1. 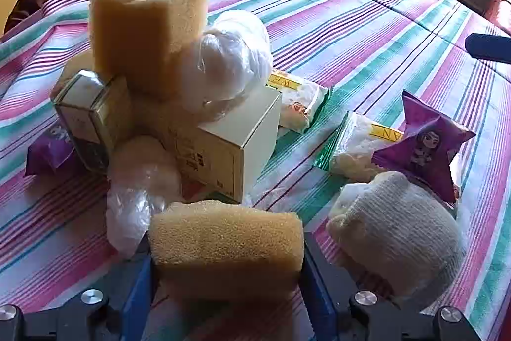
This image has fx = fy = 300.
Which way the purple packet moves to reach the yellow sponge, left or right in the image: left.
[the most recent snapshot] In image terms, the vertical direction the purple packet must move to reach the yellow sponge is down.
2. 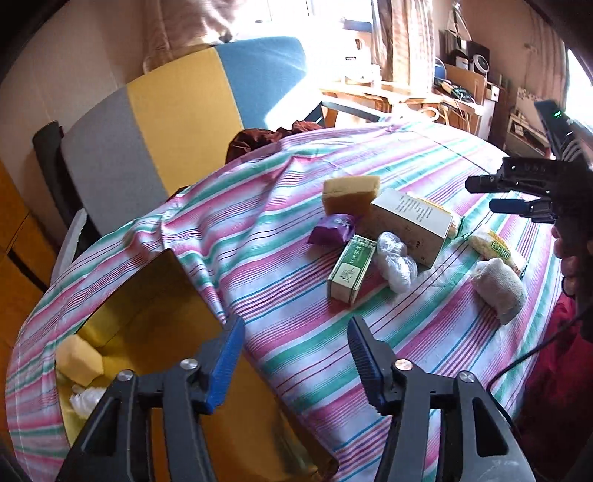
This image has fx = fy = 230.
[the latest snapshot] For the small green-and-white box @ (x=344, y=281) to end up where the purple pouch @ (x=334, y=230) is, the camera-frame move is 2 mm to the left, 54 mm up and 44 mm forward.
